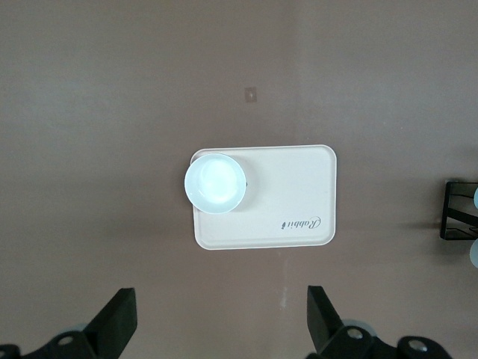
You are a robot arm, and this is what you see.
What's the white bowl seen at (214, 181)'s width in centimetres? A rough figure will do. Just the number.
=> 12
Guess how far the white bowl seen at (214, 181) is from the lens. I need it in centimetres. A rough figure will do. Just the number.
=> 60
